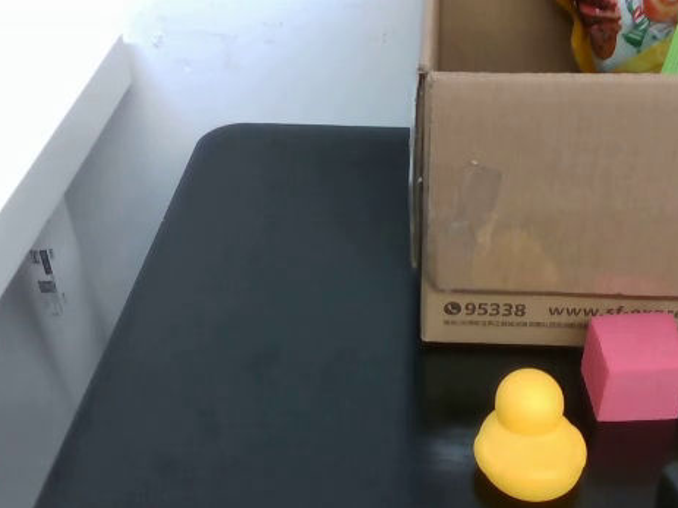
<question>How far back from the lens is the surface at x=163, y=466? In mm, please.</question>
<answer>I'd say 383 millimeters.</answer>
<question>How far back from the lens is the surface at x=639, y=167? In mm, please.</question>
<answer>I'd say 364 millimeters.</answer>
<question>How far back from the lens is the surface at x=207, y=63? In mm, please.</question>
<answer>I'd say 606 millimeters.</answer>
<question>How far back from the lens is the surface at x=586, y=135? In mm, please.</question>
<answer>I'd say 356 millimeters.</answer>
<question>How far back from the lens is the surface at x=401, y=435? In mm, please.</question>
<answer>I'd say 394 millimeters.</answer>
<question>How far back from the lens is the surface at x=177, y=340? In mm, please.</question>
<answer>I'd say 450 millimeters.</answer>
